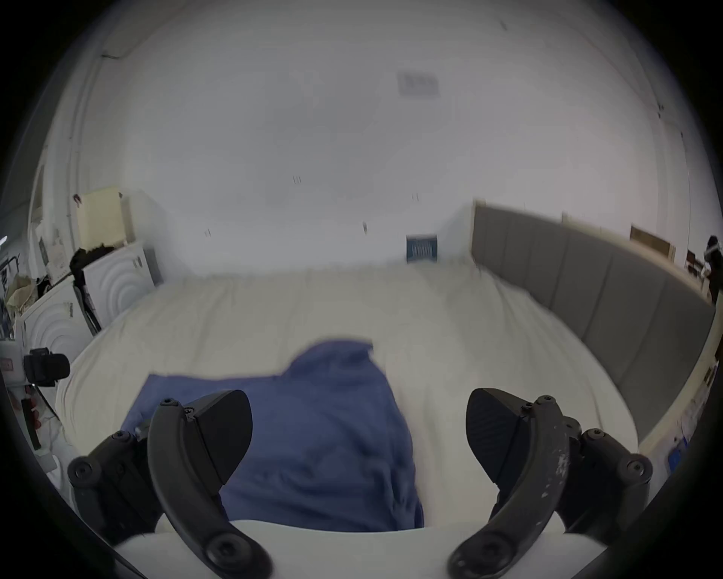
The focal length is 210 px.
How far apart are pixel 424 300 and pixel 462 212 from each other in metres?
0.71

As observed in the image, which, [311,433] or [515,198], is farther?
[515,198]

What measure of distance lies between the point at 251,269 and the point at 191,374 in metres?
0.90

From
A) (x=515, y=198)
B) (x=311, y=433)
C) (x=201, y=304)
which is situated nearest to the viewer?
(x=311, y=433)

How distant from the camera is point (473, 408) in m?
0.08

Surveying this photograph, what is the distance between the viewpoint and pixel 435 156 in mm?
949

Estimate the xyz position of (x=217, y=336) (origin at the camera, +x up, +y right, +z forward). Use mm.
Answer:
(-144, -447, 555)

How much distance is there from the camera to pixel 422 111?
0.84 m

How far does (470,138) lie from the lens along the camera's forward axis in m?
0.89

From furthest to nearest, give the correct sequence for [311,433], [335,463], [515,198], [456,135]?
1. [515,198]
2. [456,135]
3. [311,433]
4. [335,463]

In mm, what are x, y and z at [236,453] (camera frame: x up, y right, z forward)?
(-68, -52, 62)

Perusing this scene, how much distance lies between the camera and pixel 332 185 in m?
1.02

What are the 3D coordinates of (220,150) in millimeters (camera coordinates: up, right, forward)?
(804, -818, 887)

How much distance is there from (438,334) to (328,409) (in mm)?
331

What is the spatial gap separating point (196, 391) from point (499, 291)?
3.136ft

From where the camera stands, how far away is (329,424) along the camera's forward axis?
0.32 meters

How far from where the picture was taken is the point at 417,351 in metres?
0.48

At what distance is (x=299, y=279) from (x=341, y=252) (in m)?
0.32

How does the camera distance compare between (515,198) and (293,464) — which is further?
(515,198)

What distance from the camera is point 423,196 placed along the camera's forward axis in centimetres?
104.5

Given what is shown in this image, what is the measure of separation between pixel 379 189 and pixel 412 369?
91.4 centimetres

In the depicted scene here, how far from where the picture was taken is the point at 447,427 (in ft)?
1.00

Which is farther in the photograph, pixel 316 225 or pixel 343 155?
pixel 316 225
